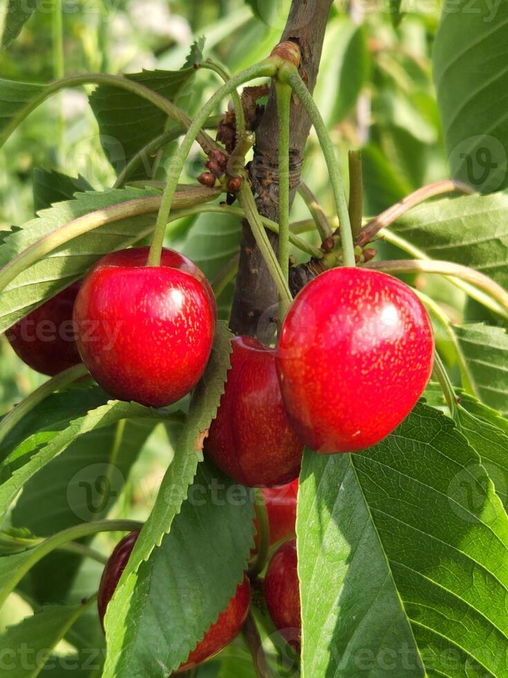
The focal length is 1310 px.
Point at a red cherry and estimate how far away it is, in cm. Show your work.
Location: (352, 358)
Opposite edges: (327, 453), (376, 272)
Size in pixels = √((376 − 327)² + (453 − 272)²) = 188 px
True size ≈ 2.5 cm
Depth = focal length × true size ÷ size in pixels = 1310 × 2.5 ÷ 188 = 17.4 cm
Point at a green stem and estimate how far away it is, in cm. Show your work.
Location: (283, 185)
Opposite edges: (281, 324), (283, 83)
Size in pixels = √((283 − 281)² + (324 − 83)²) = 241 px
True size ≈ 3.6 cm
Depth = focal length × true size ÷ size in pixels = 1310 × 3.6 ÷ 241 = 19.6 cm
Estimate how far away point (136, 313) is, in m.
0.185
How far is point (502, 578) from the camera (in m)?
0.197
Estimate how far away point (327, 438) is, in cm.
18.0
